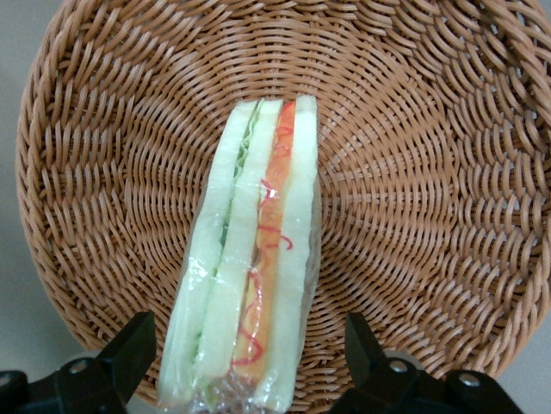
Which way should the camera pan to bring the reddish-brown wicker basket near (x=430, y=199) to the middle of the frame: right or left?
right

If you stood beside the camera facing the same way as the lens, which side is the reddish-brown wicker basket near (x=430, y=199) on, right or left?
right

